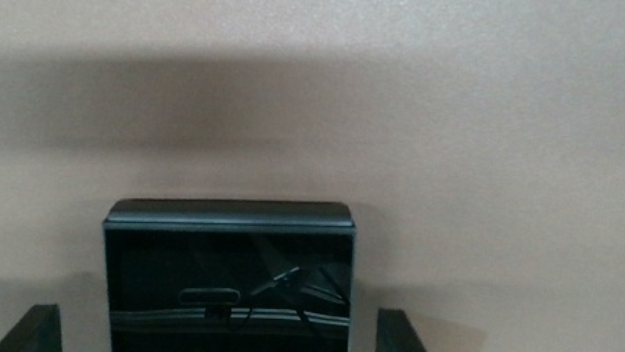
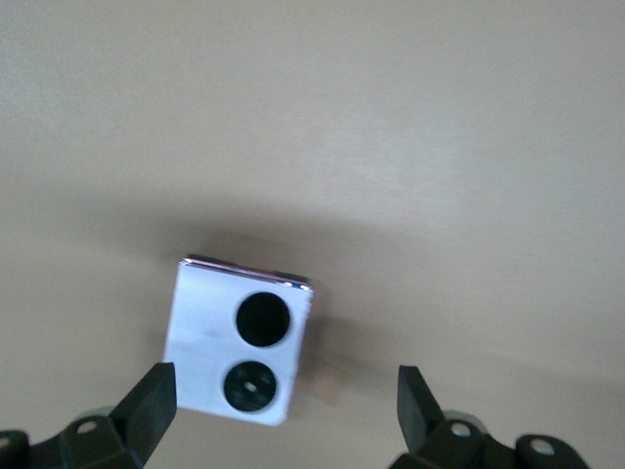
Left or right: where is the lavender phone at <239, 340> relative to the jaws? Left
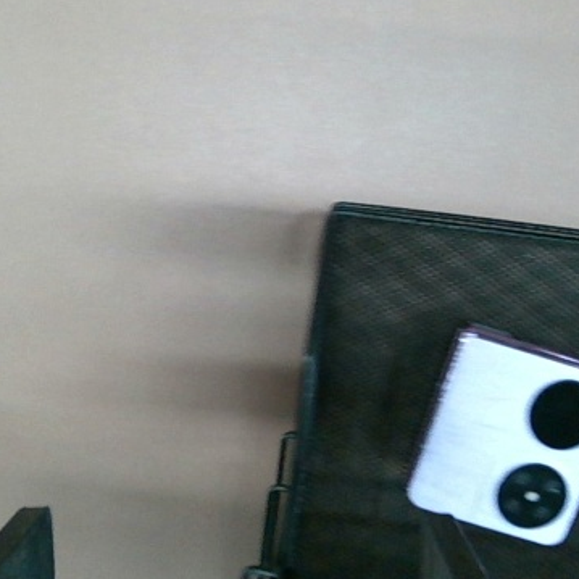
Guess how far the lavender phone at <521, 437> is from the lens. 26.9 cm
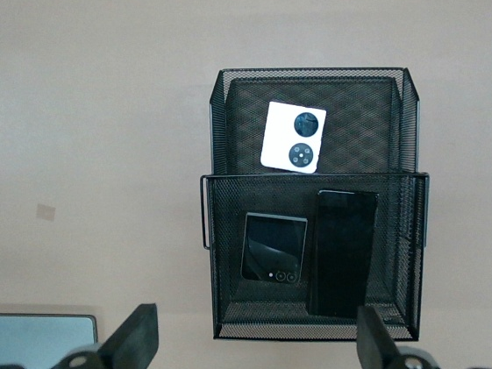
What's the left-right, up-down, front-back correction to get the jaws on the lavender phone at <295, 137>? 2.9 cm to the right, 9.5 cm up, 28.8 cm forward
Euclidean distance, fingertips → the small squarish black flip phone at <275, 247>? 23.7 cm
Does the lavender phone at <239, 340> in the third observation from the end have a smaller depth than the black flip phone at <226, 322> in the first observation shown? No
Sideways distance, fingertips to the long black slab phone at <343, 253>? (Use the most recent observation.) 8.7 cm to the right
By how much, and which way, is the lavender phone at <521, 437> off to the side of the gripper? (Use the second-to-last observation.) 11.5 cm to the right
